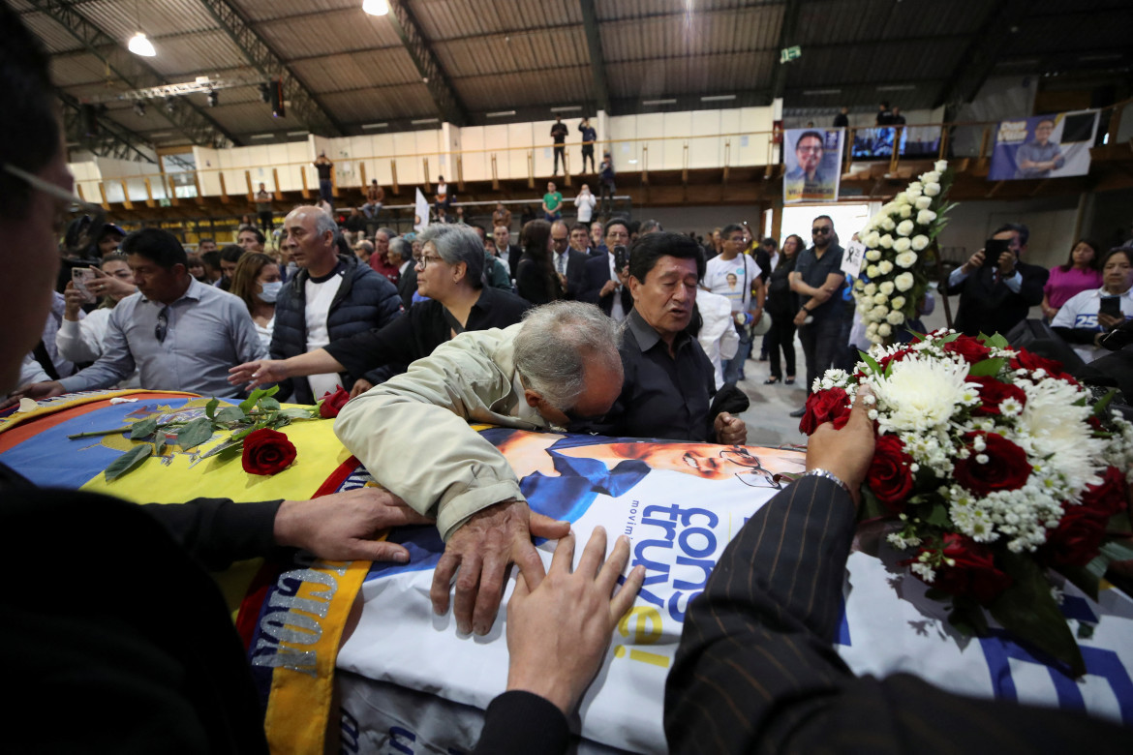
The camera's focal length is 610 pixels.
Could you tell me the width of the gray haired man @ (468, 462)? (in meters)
0.43 metres
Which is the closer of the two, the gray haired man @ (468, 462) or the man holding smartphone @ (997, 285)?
The gray haired man
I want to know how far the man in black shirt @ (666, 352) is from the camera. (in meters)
1.60 metres
